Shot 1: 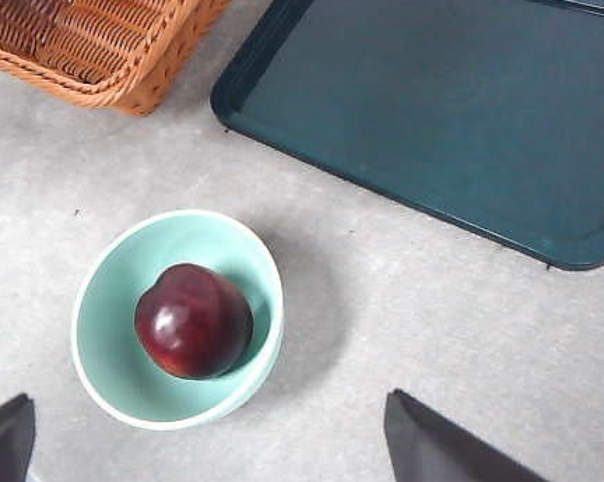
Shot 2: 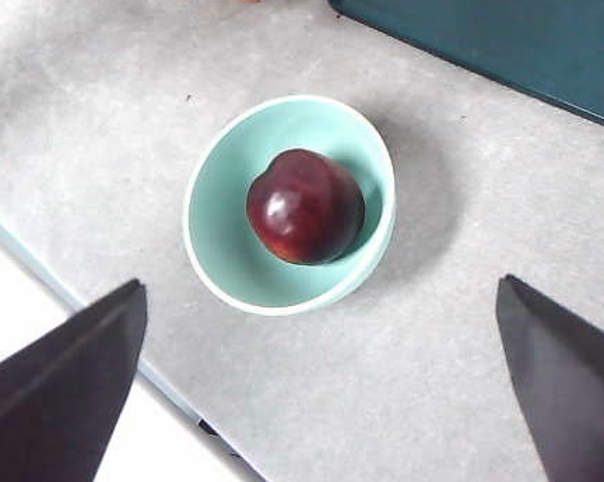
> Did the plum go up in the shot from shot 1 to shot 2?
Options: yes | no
yes
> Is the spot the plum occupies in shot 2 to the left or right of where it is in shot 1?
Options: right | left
right
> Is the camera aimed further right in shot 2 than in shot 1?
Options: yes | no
no
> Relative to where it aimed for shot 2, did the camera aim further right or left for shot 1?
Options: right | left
right
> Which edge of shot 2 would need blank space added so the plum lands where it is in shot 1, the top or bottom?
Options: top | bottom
top
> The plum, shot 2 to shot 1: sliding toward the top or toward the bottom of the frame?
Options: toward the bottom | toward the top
toward the bottom
